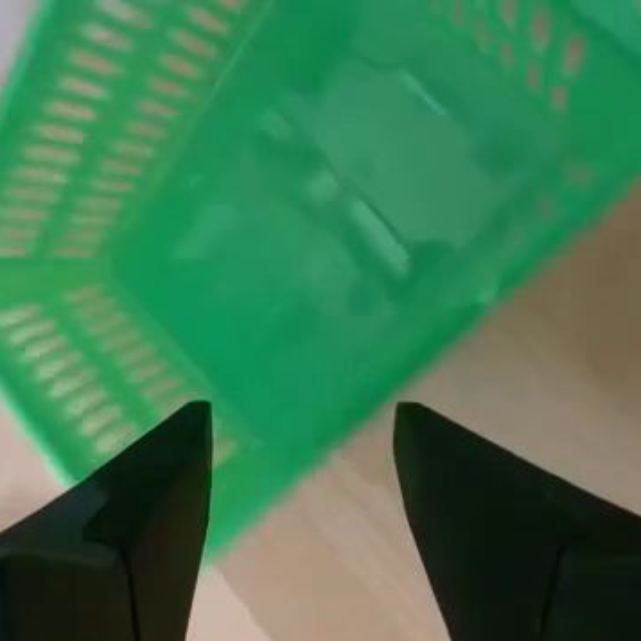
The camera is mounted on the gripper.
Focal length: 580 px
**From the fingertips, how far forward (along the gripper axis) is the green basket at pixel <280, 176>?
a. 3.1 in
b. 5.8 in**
a.

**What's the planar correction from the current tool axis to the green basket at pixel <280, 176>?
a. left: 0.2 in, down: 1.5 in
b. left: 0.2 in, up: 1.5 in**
b.

